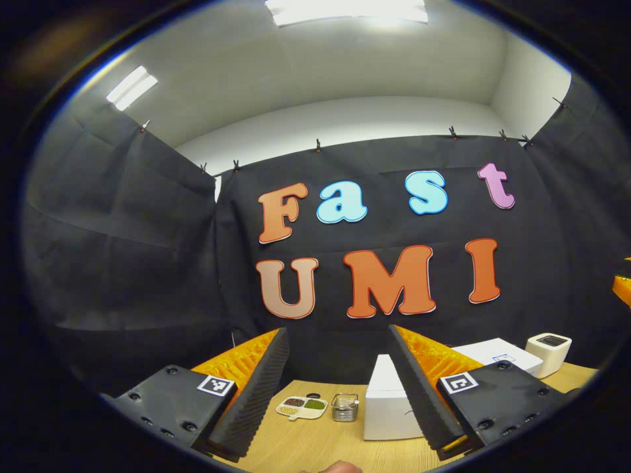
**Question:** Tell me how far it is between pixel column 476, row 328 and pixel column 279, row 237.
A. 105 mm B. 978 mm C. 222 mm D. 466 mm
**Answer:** B

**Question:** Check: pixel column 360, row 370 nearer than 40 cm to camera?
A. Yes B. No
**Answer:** B

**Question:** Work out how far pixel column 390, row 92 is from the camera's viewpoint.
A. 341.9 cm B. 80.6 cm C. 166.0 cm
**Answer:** C

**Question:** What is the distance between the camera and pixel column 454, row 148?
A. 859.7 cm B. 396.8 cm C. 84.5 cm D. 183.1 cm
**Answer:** C

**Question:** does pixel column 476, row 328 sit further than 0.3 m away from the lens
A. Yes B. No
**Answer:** A

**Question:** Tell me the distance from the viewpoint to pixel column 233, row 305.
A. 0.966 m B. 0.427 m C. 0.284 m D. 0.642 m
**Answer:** A

